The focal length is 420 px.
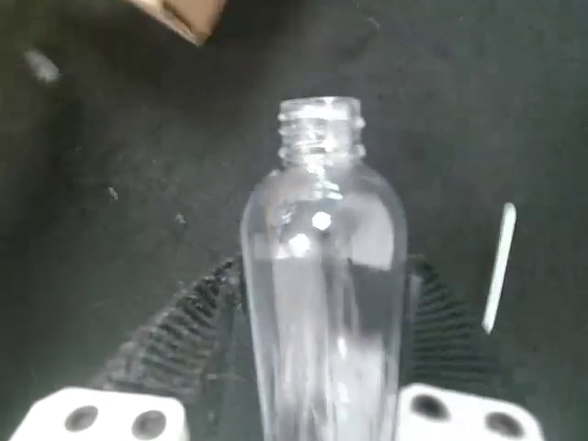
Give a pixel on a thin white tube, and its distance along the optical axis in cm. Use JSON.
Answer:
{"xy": [498, 266], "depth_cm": 17.4}

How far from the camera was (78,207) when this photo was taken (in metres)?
0.174

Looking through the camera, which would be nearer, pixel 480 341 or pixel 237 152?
pixel 480 341

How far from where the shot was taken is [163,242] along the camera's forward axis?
176 mm

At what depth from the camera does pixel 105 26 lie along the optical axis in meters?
0.161

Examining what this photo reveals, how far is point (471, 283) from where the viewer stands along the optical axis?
0.176 m

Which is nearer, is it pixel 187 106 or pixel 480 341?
pixel 480 341

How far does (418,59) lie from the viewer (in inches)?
6.27

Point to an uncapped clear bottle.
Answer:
(322, 239)

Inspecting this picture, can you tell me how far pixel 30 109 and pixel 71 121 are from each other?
0.017m

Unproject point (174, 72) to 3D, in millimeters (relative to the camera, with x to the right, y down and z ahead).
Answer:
(-45, -57, 163)

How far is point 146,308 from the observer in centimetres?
18.2

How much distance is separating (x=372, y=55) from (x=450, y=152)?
4.9 centimetres

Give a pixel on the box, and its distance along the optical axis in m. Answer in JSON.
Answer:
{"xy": [179, 14], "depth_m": 0.137}

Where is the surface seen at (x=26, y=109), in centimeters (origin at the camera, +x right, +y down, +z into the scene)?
(-10.6, -4.3, 16.8)

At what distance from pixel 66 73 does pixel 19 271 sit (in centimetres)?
8.7

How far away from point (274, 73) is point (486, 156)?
0.295 feet

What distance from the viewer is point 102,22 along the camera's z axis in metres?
0.160

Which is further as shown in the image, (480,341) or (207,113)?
(207,113)

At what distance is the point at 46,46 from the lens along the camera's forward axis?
0.163m
